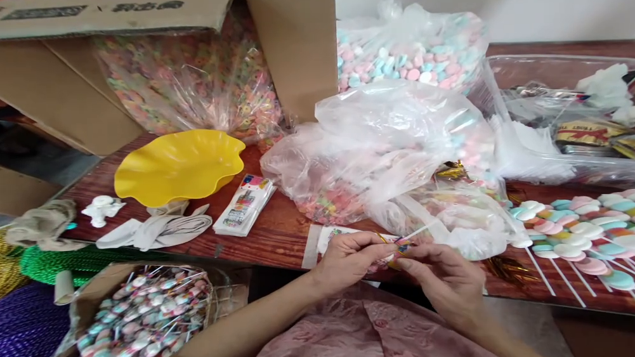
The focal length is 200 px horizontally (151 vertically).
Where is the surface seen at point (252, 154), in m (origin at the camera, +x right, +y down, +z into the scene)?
(-0.170, -0.082, 0.532)

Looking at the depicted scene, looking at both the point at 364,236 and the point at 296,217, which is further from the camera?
the point at 296,217

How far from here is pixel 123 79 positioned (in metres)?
0.491

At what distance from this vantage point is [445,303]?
198 mm

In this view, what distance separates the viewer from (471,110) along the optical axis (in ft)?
1.318

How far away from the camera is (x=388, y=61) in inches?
18.34

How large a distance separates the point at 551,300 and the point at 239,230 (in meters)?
0.517

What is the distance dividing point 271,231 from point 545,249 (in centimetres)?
47.3

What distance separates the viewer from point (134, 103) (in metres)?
0.508

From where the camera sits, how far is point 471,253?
30.3 cm

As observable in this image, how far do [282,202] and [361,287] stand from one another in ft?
0.833

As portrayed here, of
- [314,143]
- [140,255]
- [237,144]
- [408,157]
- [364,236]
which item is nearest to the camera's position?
[364,236]

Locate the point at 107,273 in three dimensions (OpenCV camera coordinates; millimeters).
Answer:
(-608, 363, 547)

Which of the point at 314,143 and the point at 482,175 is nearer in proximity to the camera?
the point at 314,143

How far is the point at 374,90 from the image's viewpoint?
0.346 m

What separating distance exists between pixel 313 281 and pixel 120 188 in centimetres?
43.0

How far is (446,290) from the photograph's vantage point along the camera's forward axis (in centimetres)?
20.0

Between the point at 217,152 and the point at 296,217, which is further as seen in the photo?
the point at 217,152

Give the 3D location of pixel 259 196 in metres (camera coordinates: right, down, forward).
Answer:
(-0.116, 0.049, 0.395)

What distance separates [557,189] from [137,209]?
0.910 meters

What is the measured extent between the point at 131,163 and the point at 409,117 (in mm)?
569

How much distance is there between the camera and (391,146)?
0.445m

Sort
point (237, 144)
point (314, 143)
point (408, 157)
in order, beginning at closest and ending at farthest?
point (314, 143) → point (408, 157) → point (237, 144)
